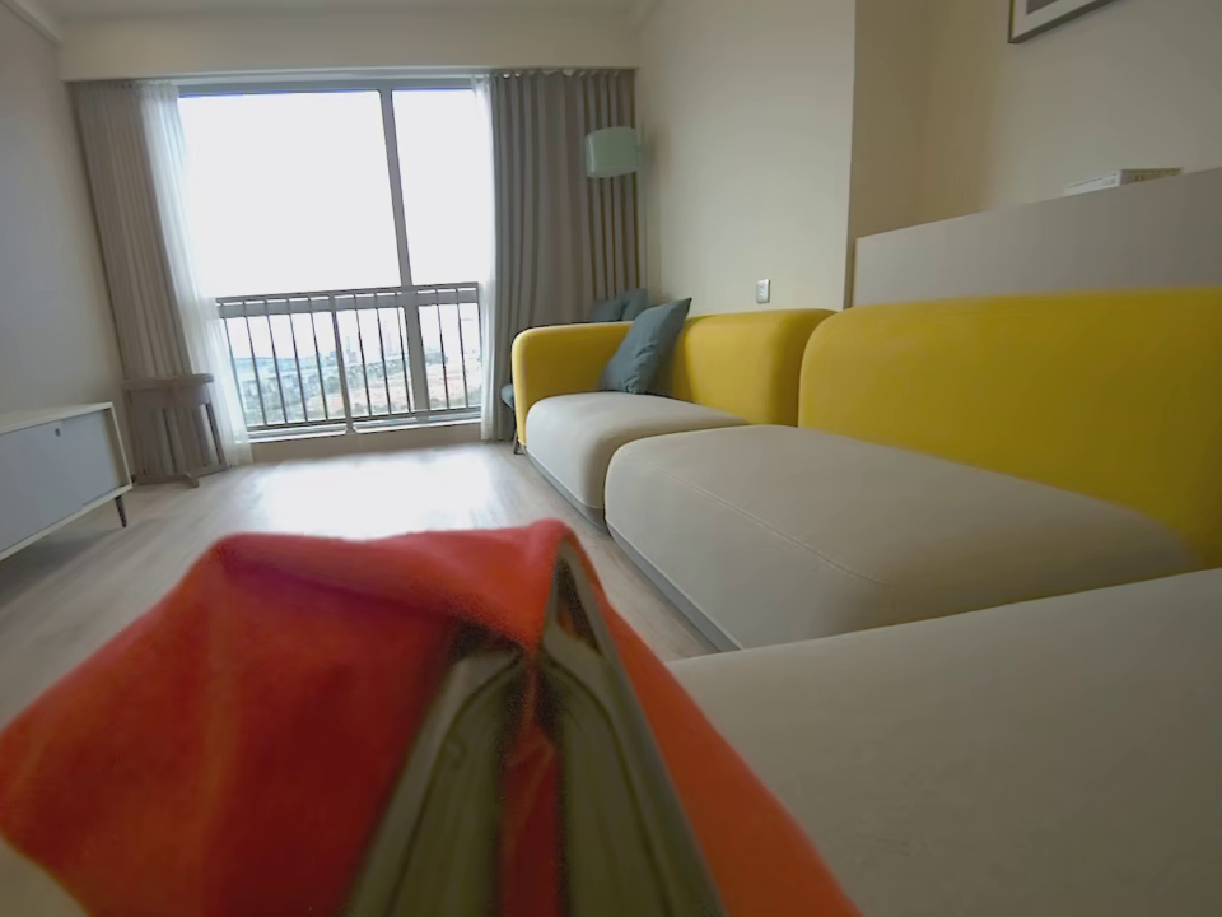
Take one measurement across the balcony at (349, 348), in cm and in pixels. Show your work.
True size ≈ 87.4 cm
Endpoints: (346, 291), (355, 431)
Size in pixels = √((355 − 346)² + (431 − 291)²) = 140 px
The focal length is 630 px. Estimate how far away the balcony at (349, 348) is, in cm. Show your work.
Distance from the camera = focal length × true size ÷ size in pixels = 630 × 87.4 ÷ 140 = 393.3 cm
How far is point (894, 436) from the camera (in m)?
1.454
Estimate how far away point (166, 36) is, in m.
3.269
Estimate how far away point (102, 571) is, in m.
2.082
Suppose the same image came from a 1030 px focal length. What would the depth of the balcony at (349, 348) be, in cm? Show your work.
Distance from the camera = focal length × true size ÷ size in pixels = 1030 × 87.4 ÷ 140 = 643.0 cm
